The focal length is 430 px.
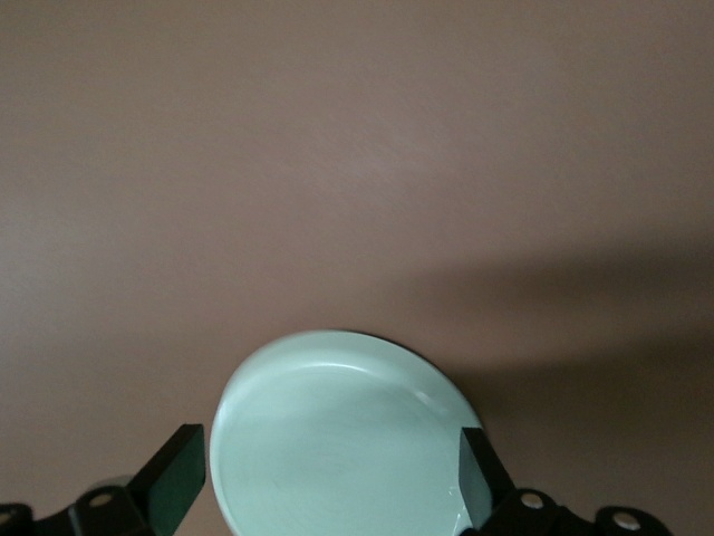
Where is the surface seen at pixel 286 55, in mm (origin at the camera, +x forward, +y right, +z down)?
(246, -42, -124)

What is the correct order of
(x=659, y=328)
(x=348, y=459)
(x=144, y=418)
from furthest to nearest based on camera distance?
(x=144, y=418) > (x=348, y=459) > (x=659, y=328)

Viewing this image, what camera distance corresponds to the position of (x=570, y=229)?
0.226 meters

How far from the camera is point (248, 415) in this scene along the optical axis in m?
0.266

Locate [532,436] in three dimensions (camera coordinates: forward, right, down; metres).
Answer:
(0.248, 0.099, 0.094)

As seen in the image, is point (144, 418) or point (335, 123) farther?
point (144, 418)

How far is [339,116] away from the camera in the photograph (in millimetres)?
244

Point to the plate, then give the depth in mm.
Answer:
[335,441], 255 mm

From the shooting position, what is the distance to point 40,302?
31.4cm

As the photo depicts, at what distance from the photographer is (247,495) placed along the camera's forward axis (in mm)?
275

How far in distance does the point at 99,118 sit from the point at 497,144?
0.254 meters

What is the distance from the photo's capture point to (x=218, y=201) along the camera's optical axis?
10.76 inches

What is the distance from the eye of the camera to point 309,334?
268mm

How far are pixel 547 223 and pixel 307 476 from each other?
20.3cm

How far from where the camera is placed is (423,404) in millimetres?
238

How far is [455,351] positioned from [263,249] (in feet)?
0.432

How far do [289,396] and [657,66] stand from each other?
0.846ft

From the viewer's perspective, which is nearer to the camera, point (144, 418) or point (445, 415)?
point (445, 415)
